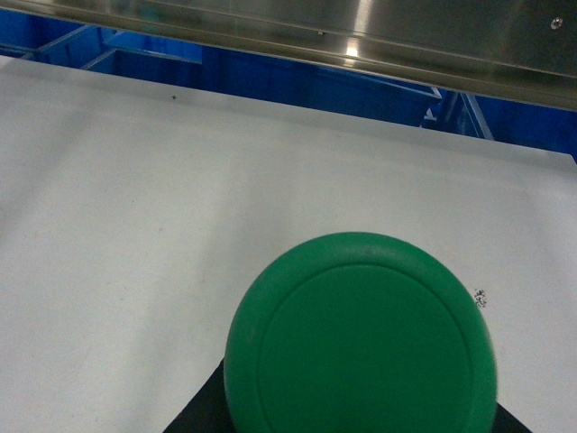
Input: Let me know the depth of point column 207, row 86. In centimetres, please. A rough figure will do.
Output: ~71 centimeters.
Input: Please tell me the depth of point column 205, row 236 as seen from the camera. In centimetres, please. A rough figure will do.
Output: ~32 centimeters.
Input: Point column 356, row 216 and point column 563, row 58: distance in centimetres? A rough figure will do.
Output: ~24 centimeters.
Input: So how far away from us is point column 121, row 214 in this picture in centimetres? A rough figure will do.
Output: ~33 centimeters.
Input: How far does point column 356, row 216 lie from the point of view of this shot in centimetres? A rough figure will do.
Output: ~36 centimeters.
Input: Does point column 563, row 58 fall at a range of less than 50 centimeters from the camera?
Output: Yes.
